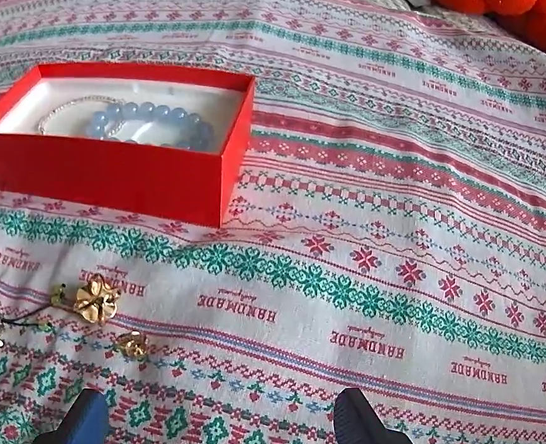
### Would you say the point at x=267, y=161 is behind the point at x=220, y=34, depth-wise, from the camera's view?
no

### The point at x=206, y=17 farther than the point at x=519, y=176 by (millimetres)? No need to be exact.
105 mm

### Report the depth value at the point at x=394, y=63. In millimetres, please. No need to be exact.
393 mm

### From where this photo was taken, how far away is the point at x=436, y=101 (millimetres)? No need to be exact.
372 mm

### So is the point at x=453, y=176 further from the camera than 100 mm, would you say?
yes

